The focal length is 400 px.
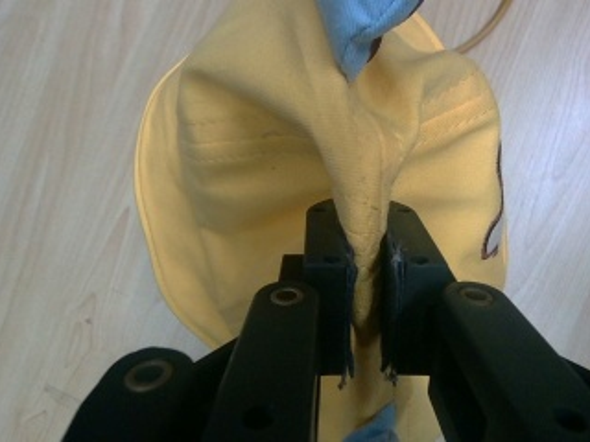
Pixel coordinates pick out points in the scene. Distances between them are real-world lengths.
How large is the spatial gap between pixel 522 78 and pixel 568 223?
10.3cm

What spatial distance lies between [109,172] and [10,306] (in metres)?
0.137

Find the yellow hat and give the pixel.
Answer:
(281, 174)

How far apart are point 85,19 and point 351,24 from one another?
0.332m

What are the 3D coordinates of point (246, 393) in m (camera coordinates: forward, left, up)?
(0.053, 0.006, -0.022)

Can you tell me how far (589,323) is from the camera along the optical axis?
248mm

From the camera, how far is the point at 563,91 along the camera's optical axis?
0.841 feet

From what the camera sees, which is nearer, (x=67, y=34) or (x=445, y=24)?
(x=445, y=24)

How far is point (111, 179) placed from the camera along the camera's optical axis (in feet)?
1.060

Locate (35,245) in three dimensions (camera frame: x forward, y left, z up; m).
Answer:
(0.333, 0.207, -0.020)

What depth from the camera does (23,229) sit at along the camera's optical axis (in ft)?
1.104

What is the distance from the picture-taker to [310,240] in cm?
8.9

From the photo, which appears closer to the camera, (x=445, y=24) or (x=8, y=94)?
(x=445, y=24)

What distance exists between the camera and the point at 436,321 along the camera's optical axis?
7.6 centimetres

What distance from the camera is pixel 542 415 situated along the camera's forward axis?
46 mm

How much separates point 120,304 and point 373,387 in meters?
0.272

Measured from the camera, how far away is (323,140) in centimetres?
9.0

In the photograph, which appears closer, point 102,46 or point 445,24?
point 445,24
